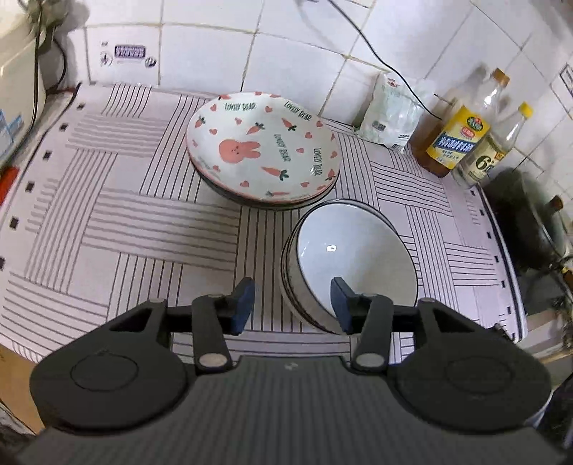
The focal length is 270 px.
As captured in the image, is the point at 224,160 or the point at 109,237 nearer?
the point at 109,237

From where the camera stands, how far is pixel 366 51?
34.9 cm

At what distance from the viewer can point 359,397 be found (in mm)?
48

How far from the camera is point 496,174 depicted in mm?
581

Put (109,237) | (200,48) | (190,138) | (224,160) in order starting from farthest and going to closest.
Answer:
(200,48) → (224,160) → (190,138) → (109,237)

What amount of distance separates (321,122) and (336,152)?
2.30 inches

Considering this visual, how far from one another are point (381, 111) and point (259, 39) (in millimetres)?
229

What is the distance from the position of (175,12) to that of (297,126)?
0.268m

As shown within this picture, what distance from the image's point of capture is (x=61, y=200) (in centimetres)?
23.5

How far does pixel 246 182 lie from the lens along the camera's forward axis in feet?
0.986

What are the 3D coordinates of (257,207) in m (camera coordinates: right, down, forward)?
(-0.034, -0.018, 0.274)

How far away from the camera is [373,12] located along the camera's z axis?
0.287m

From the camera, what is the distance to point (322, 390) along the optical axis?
5.1cm

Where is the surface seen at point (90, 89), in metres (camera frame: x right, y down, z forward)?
(-0.347, -0.234, 0.321)

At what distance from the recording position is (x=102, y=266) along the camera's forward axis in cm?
22.3

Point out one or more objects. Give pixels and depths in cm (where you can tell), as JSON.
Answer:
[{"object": "white packet", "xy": [392, 111], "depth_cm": 39.1}, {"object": "dark pan", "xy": [526, 222]}]

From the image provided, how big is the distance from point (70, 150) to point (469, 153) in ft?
2.373
